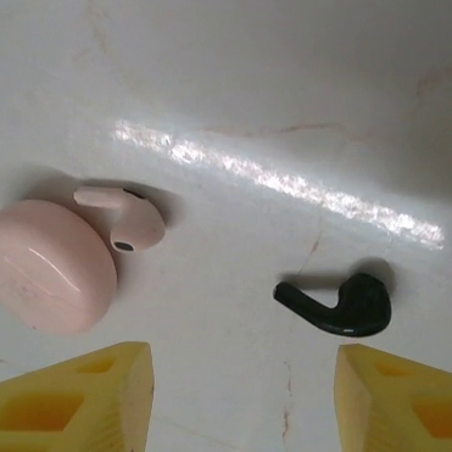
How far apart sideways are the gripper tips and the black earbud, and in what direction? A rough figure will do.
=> That's 3 cm right.
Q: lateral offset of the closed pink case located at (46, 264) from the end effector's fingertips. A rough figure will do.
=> Approximately 6 cm left.
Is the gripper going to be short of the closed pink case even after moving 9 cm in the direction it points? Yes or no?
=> no
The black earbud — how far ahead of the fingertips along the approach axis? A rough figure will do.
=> 4 cm from the fingertips.
